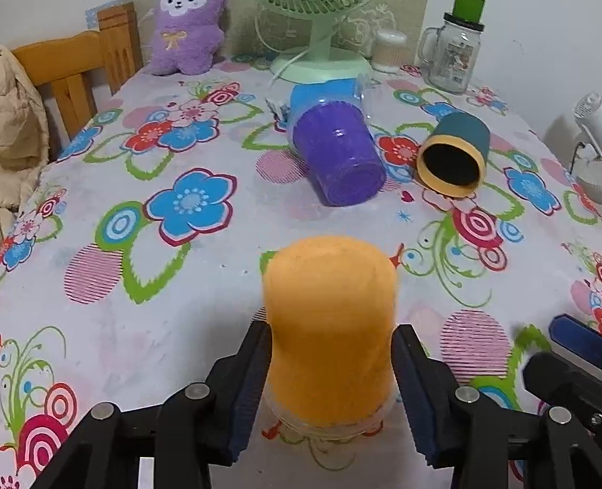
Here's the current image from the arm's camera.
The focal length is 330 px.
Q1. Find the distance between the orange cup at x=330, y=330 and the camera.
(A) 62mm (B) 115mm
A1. (B)

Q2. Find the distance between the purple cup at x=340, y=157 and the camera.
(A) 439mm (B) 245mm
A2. (B)

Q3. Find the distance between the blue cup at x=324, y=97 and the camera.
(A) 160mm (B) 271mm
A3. (B)

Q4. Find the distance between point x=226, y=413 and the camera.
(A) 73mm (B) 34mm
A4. (A)

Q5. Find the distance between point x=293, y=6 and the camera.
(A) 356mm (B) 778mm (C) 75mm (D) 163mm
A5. (A)

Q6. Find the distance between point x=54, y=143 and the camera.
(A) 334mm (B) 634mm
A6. (B)

